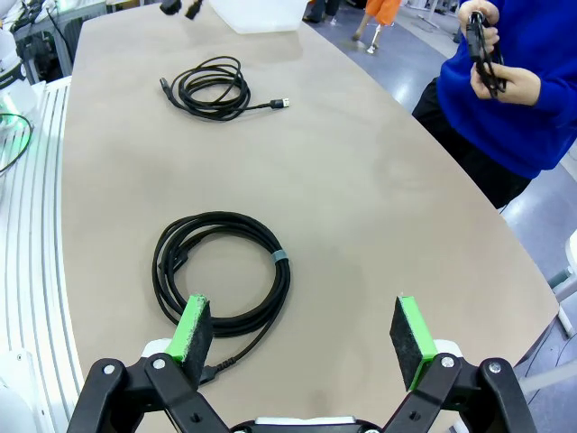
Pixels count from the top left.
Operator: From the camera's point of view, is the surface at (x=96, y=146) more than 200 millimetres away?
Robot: Yes
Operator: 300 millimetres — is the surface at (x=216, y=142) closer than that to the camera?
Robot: No
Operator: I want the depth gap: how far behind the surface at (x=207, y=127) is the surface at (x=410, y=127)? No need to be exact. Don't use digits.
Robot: Seventy millimetres
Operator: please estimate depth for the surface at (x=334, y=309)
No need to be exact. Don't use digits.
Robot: Three hundred thirty-one millimetres
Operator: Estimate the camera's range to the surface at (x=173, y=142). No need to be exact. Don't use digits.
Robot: Four hundred forty-one millimetres
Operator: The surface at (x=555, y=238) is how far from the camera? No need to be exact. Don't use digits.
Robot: One thousand seven hundred fifteen millimetres
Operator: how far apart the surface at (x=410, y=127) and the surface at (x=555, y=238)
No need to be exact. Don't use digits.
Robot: Two thousand thirty-four millimetres
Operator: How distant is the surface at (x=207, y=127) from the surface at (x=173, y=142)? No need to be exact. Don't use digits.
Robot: Fifty-eight millimetres
